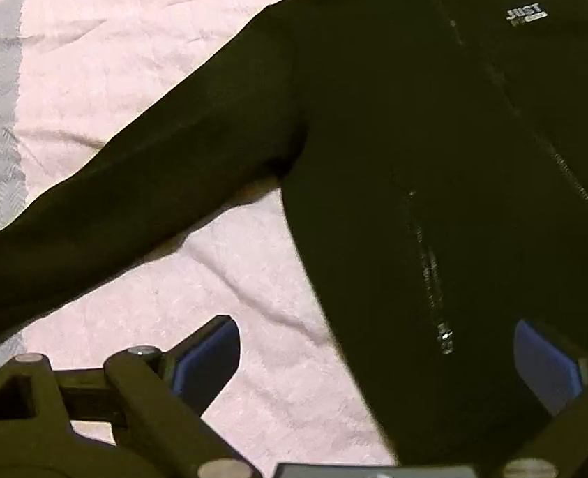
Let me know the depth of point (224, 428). Around 362 mm
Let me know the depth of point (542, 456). Around 63 mm
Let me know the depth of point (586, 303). Around 358 mm
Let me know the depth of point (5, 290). Around 421 mm
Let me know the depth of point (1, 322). Around 419 mm
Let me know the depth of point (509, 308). Around 369 mm
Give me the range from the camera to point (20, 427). Around 72 mm
